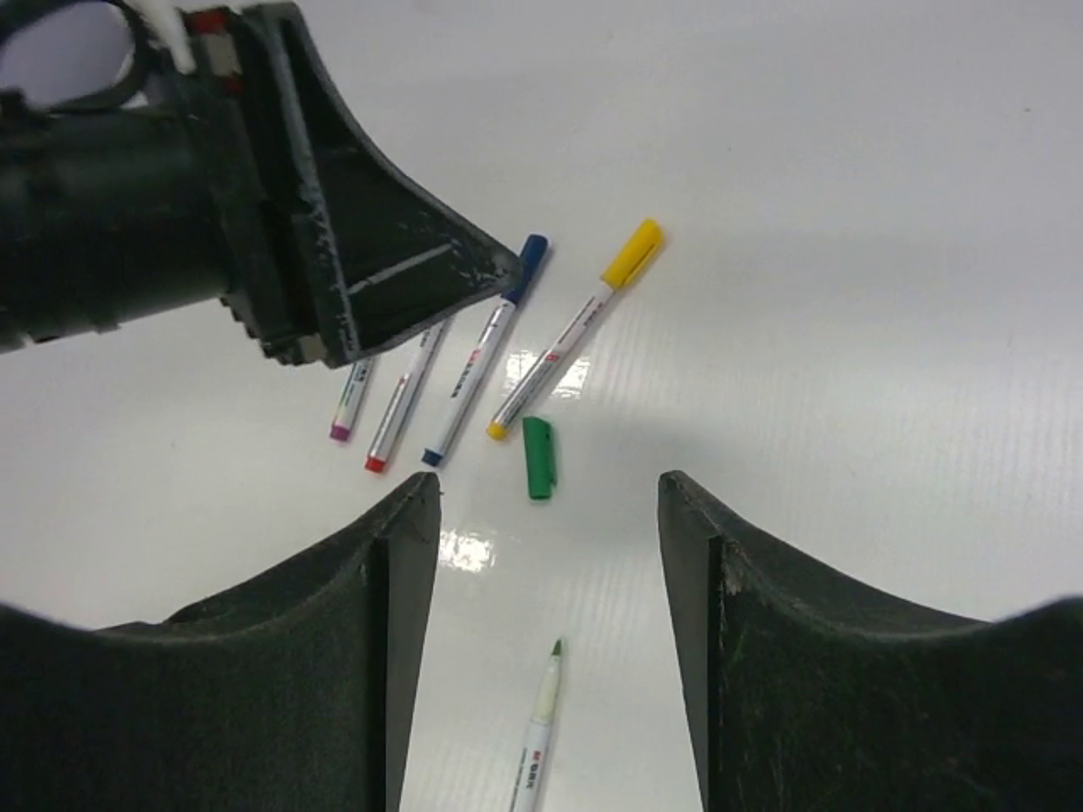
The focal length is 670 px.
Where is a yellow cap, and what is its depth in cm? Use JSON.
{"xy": [648, 237], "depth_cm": 34.5}
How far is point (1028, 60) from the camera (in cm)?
30.5
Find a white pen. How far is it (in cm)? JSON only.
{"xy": [535, 751], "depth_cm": 28.7}
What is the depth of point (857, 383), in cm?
28.9
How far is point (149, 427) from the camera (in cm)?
46.4
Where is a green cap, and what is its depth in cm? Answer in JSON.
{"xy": [535, 430], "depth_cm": 33.3}
